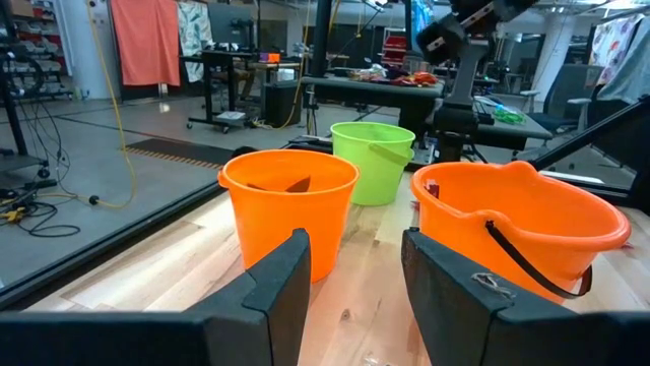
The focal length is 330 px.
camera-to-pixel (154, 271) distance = 36.0 cm
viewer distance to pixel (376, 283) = 36.8 cm
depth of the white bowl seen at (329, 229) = white bowl not found
